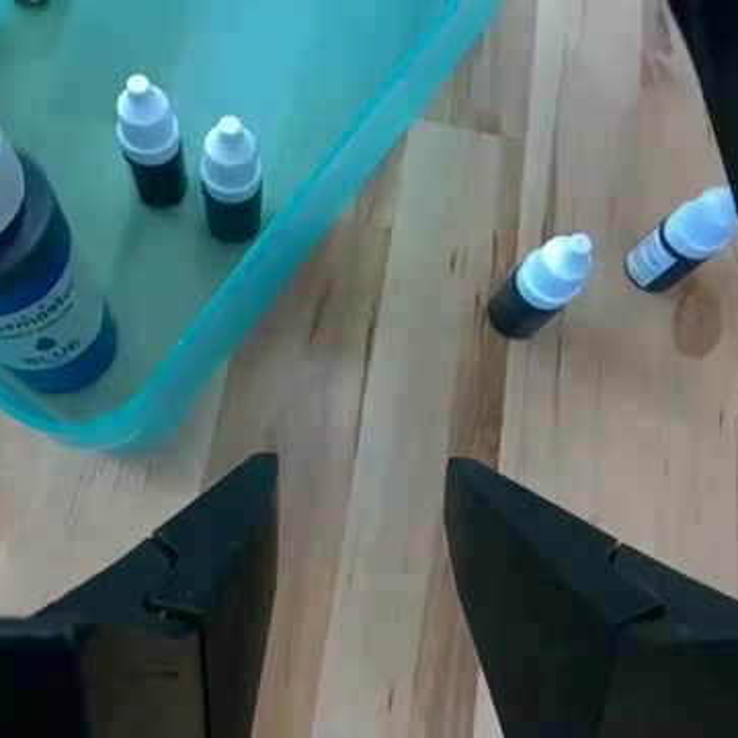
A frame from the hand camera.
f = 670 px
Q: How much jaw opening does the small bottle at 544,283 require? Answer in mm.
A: Approximately 17mm.
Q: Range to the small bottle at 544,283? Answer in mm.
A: Approximately 191mm.
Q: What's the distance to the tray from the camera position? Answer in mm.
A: Approximately 251mm.
